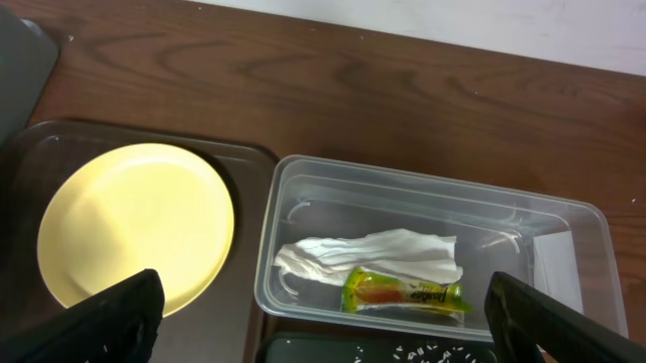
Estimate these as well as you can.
Q1. Tell me which way, left or right, the TCP should go for the tub @ [434, 182].
[A] left [B] right
A1. B

Q2. Along the line the hand is pointing, how far ahead of the fingertips does the tub @ [434, 182] lie?
[A] 19.8 cm [B] 36.4 cm
A2. A

